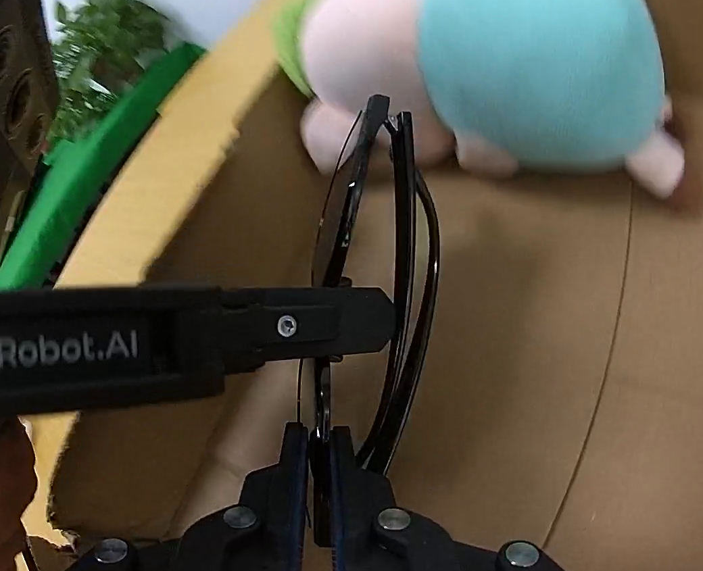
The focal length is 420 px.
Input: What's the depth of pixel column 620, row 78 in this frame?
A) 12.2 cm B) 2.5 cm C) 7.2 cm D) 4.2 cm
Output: A
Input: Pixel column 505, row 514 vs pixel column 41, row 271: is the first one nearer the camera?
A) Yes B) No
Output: A
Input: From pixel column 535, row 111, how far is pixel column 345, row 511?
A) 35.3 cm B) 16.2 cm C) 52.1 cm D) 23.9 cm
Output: B
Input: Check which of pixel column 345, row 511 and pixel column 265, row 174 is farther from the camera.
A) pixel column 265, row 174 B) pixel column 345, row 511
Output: A
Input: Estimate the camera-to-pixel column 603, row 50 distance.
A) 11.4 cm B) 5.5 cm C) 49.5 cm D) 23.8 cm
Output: A
